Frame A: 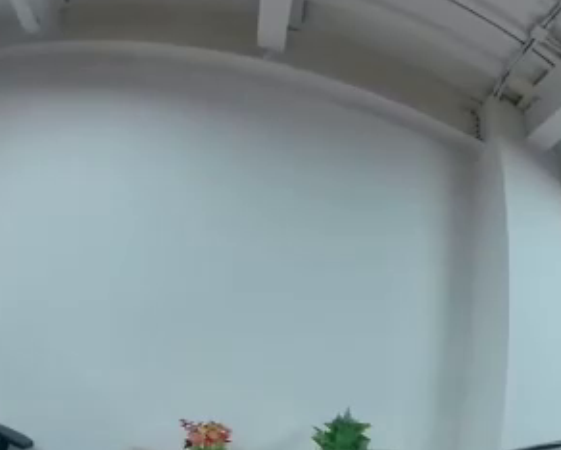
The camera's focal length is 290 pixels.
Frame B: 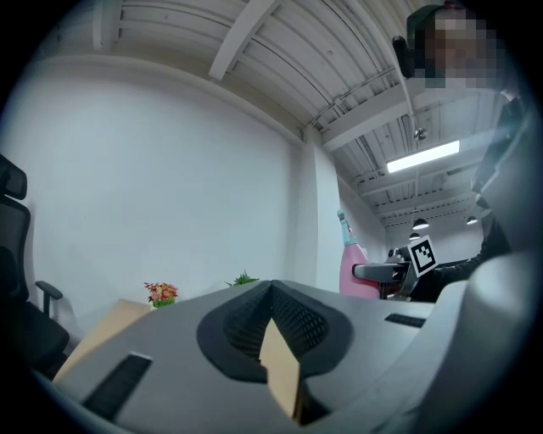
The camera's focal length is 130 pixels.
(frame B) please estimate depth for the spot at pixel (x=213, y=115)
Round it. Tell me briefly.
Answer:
Roughly 133 centimetres.
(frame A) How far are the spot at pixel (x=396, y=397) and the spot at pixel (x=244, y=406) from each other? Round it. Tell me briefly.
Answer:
~85 centimetres
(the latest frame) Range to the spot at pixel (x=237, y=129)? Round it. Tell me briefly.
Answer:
Approximately 154 centimetres.
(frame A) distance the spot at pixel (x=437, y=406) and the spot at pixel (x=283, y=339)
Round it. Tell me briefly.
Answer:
Roughly 102 centimetres.
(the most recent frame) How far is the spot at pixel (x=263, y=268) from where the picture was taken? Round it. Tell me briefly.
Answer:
Roughly 142 centimetres from the viewpoint.
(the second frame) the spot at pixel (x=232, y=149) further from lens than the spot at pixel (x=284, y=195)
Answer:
No.
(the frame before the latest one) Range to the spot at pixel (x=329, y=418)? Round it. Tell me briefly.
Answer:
Depth: 126 centimetres.
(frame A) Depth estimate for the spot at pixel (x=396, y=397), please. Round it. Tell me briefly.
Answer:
133 centimetres, roughly.
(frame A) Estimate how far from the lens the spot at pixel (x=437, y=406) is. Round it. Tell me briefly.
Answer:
Approximately 130 centimetres.
